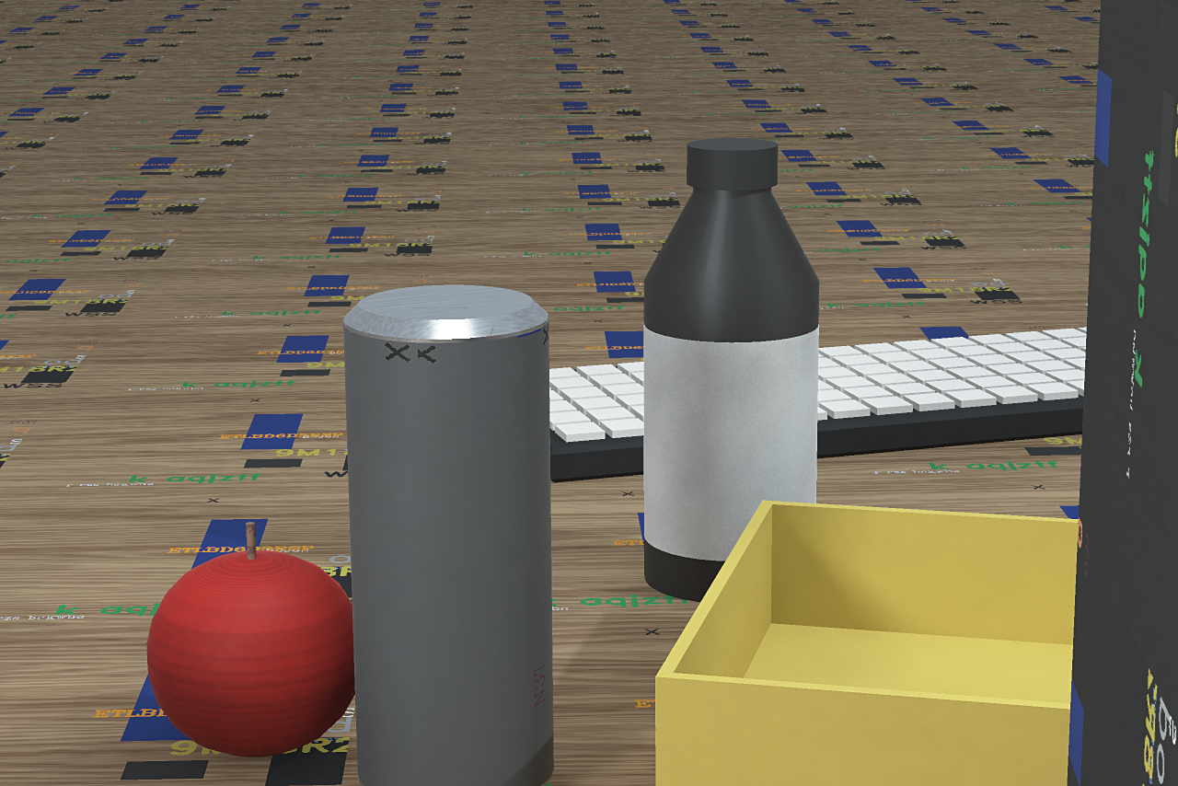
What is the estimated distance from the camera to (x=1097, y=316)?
426 mm

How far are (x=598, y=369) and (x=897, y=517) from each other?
322 mm

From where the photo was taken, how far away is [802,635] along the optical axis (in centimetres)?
76.2

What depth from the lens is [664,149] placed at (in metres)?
1.845

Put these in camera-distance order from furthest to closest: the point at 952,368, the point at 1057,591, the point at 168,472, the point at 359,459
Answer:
the point at 952,368, the point at 168,472, the point at 1057,591, the point at 359,459

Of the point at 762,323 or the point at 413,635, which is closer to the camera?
the point at 413,635

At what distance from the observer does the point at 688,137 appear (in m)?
1.909

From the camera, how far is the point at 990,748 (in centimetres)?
59.7

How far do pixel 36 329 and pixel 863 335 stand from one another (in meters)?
0.419

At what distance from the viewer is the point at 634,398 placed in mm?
1008

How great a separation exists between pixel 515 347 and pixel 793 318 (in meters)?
0.198

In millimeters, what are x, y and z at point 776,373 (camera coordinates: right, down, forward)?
(61, -6, 785)

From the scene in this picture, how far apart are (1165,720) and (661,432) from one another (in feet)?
1.478

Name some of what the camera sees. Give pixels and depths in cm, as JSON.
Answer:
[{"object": "can", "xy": [450, 537], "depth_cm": 61.1}]

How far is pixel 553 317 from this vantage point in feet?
4.098

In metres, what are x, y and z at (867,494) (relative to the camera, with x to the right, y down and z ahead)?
(0.107, 0.039, 0.926)

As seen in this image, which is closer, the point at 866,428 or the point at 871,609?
the point at 871,609

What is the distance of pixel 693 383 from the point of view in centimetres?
78.6
